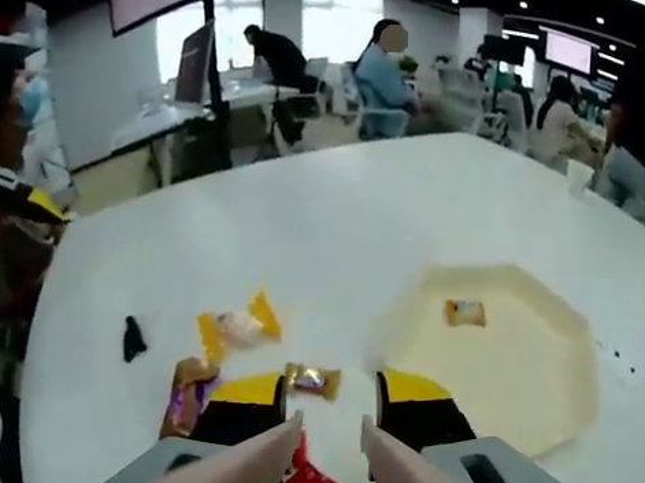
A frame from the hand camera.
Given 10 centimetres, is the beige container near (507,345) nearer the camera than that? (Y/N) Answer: N
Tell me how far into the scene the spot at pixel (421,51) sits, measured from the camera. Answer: Around 463.0 centimetres
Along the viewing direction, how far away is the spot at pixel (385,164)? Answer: Around 58.6 centimetres
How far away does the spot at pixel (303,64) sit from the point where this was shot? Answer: Around 239.1 centimetres
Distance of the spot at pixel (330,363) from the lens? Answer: Around 22.5 centimetres
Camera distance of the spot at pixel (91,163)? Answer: Around 323.3 centimetres
